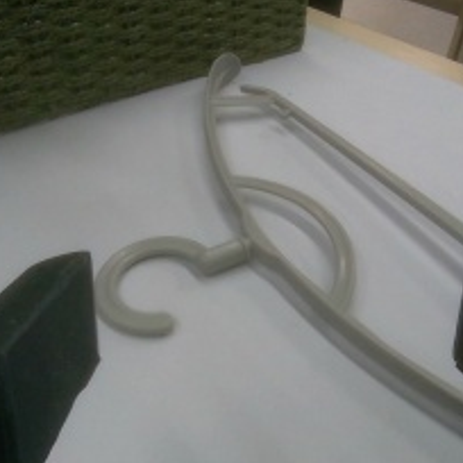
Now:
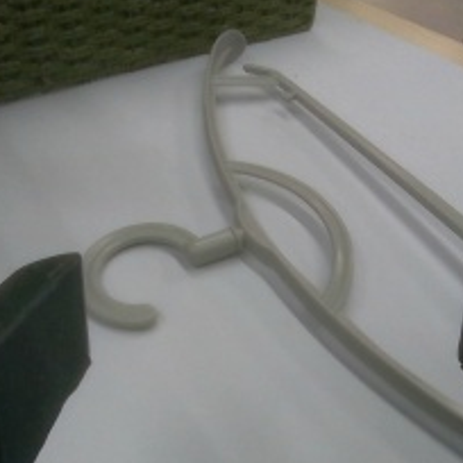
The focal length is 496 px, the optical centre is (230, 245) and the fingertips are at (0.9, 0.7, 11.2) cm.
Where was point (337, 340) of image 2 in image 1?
[345, 339]
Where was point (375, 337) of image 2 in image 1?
[382, 334]
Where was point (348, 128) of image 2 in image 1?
[343, 141]
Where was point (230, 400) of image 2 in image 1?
[245, 398]
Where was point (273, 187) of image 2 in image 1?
[276, 199]
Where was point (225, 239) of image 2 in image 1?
[234, 249]
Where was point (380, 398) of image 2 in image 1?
[389, 391]
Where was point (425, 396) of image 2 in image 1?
[432, 386]
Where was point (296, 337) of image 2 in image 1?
[306, 337]
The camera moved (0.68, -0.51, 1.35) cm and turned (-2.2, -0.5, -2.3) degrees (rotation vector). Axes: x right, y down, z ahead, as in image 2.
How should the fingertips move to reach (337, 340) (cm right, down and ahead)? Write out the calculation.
Same point in image 1: (345, 339)
Lens distortion: small
With the camera's turn undone = (345, 339) rotated by (2.2, 0.5, 2.3) degrees = (345, 324)
Shift in y = 324 - 340 = -16 px
Pixels from centre = 324 - 245 = 79 px
Depth = (focal length × move down - pixels from centre × move ahead) / shift = (496 × (-0.51) - 79 × 1.35) / (-16) = (-252.96 - 106.65) / (-16) = -359.61 / (-16) = 22.5 cm
Right of the camera = (x - centre x) × depth / focal length = (337 - 230) × 22.5 / 496 = 4.9 cm
Down from the camera = (y - centre y) × depth / focal length = (340 - 245) × 22.5 / 496 = 4.3 cm
Offset = (right, down, depth) - fingertips = (4.9, 4.3, 22.5) - (0.9, 0.7, 11.2) = (4.0, 3.6, 11.3) cm
If I closed now, would that point be between the fingertips? no
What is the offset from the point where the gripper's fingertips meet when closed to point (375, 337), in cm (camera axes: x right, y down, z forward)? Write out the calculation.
Same point in image 1: (382, 334)
Lens distortion: small
With the camera's turn undone = (382, 334) rotated by (2.2, 0.5, 2.3) degrees = (382, 321)
Shift in y = 321 - 337 = -16 px
Pixels from centre = 321 - 245 = 76 px
Depth = (focal length × move down - pixels from centre × move ahead) / shift = (496 × (-0.51) - 76 × 1.35) / (-16) = (-252.96 - 102.6) / (-16) = -355.56 / (-16) = 22.2 cm
Right of the camera = (x - centre x) × depth / focal length = (375 - 230) × 22.2 / 496 = 6.5 cm
Down from the camera = (y - centre y) × depth / focal length = (337 - 245) × 22.2 / 496 = 4.1 cm
Offset = (right, down, depth) - fingertips = (6.5, 4.1, 22.2) - (0.9, 0.7, 11.2) = (5.6, 3.4, 11.0) cm
If I closed now, would that point be between the fingertips? no
